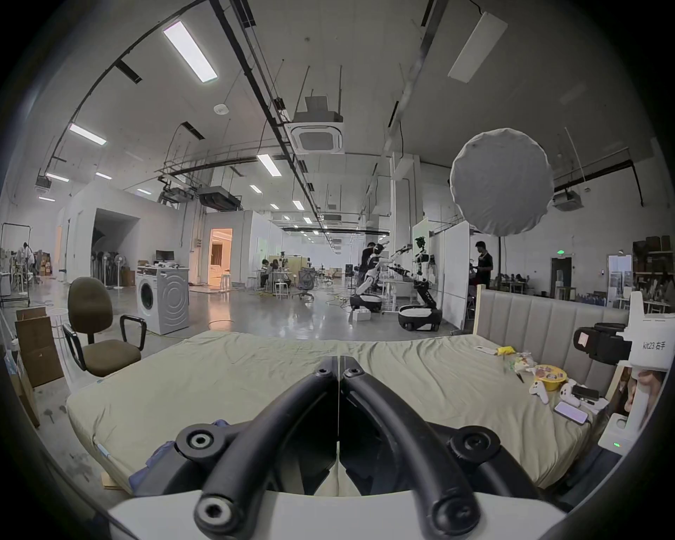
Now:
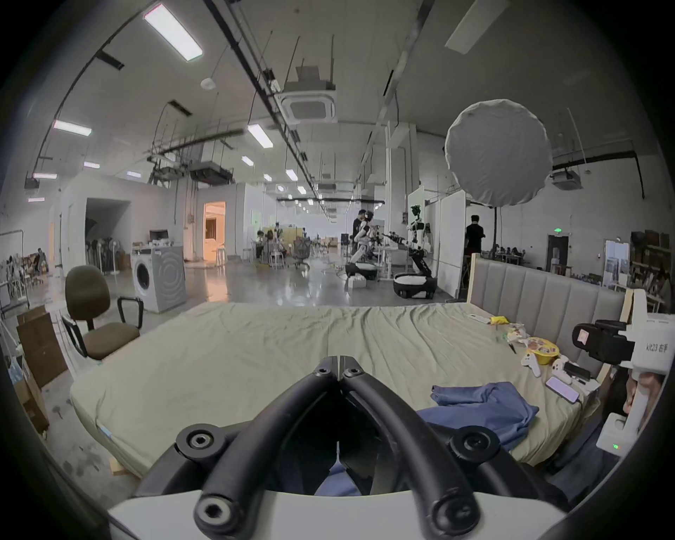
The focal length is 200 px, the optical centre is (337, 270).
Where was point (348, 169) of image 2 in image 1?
[353, 201]
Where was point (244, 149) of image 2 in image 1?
[252, 177]
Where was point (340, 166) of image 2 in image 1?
[345, 197]
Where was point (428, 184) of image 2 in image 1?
[432, 214]
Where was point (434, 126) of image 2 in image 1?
[437, 156]
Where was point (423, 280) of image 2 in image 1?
[428, 312]
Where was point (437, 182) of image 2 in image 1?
[440, 213]
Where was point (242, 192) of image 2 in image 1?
[249, 219]
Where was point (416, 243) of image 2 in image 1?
[420, 275]
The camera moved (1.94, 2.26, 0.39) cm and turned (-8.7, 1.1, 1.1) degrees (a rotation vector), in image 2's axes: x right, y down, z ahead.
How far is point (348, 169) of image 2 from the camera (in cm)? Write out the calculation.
Same point in image 1: (353, 201)
Lens distortion: too large to triangulate
Depth: about 774.3 cm
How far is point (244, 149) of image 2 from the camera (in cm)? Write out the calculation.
Same point in image 1: (252, 177)
Lens distortion: too large to triangulate
Depth: about 648.3 cm
